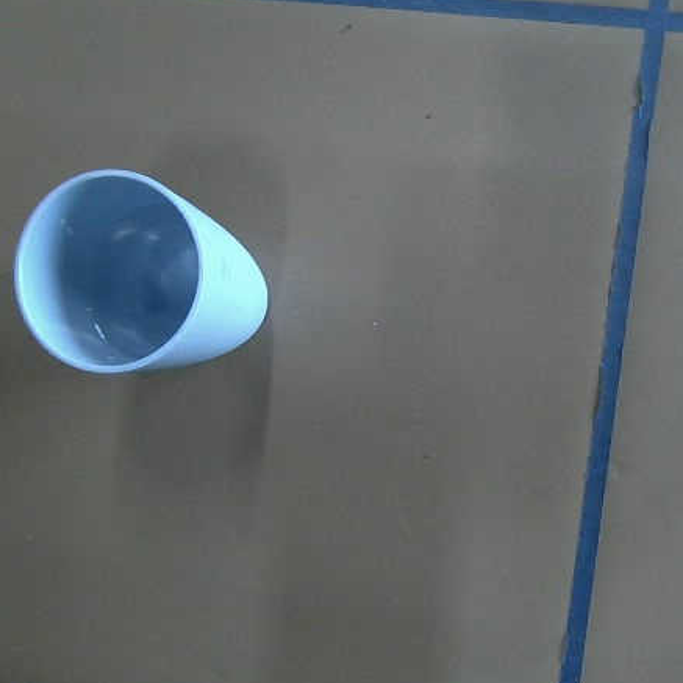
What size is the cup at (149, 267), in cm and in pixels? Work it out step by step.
True span ≈ 9.6 cm
Endpoints: (16, 280), (251, 258)
Apparent span = √((251 − 16)² + (280 − 258)²) = 236 px
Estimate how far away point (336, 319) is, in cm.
37.9
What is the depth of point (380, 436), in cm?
37.5
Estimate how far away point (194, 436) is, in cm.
38.4
